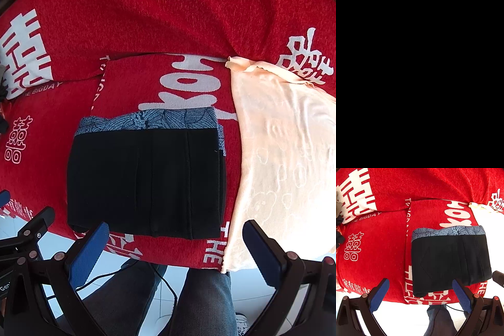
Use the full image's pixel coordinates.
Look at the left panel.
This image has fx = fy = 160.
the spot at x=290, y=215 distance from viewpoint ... 251 millimeters
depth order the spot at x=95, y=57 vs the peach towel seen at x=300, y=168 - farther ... the spot at x=95, y=57
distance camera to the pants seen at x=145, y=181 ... 242 millimeters
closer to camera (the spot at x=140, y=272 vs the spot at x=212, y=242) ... the spot at x=212, y=242
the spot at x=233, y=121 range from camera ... 306 millimeters
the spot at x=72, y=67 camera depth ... 355 millimeters
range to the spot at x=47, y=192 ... 347 millimeters
